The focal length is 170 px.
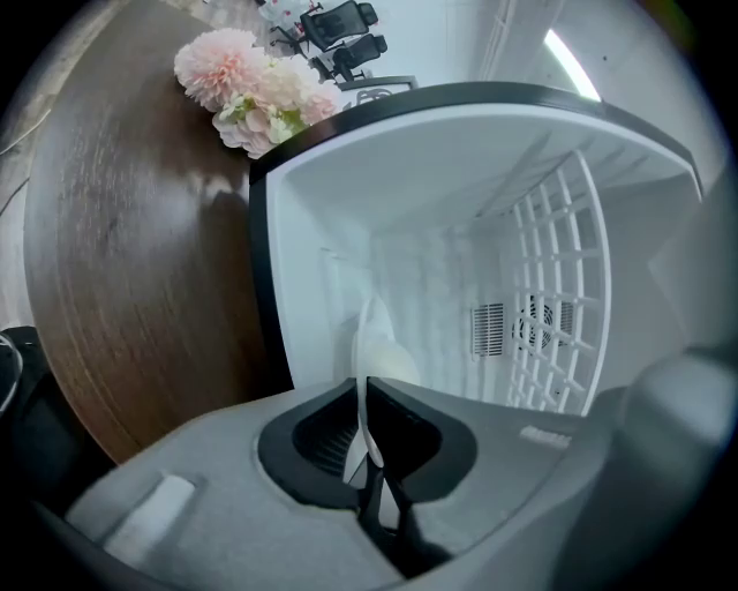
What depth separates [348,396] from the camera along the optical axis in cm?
9.1

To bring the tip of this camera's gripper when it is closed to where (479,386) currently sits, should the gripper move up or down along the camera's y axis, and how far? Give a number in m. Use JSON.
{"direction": "down", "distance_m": 0.109}

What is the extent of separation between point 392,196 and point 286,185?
0.302 feet

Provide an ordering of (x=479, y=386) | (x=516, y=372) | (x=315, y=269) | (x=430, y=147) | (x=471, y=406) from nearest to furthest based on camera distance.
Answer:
(x=471, y=406) → (x=430, y=147) → (x=315, y=269) → (x=516, y=372) → (x=479, y=386)

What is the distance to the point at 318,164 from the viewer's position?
0.094 meters

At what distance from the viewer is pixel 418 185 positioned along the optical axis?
0.424 feet

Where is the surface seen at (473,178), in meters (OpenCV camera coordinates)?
(0.088, -0.096, 0.116)

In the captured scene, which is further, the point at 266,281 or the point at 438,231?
the point at 438,231

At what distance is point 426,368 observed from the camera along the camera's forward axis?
284 millimetres

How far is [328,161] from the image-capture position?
9.2 centimetres

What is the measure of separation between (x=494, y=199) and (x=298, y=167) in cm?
19.2

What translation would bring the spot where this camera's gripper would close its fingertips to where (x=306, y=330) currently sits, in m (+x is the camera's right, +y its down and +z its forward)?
(-0.052, -0.027, 0.009)

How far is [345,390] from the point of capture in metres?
0.089

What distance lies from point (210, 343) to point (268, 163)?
0.446 ft

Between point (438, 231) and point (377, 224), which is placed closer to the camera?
point (377, 224)

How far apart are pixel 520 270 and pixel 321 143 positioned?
247 mm

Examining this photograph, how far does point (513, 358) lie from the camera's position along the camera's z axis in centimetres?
20.4

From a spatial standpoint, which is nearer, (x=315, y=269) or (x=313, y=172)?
(x=313, y=172)

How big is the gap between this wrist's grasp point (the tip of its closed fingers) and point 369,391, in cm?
1.6

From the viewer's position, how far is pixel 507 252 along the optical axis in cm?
20.9

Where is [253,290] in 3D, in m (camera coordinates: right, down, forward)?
(-0.097, -0.003, 0.133)

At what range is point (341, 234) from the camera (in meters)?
0.172

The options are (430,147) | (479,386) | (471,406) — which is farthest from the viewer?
(479,386)

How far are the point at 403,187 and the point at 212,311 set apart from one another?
176 millimetres

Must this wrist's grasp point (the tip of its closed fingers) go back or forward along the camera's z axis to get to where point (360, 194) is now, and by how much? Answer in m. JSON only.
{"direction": "forward", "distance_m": 0.028}

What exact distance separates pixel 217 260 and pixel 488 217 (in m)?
0.315

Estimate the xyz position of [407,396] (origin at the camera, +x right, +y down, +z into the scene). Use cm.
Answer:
(2.0, 5.1, 7.8)
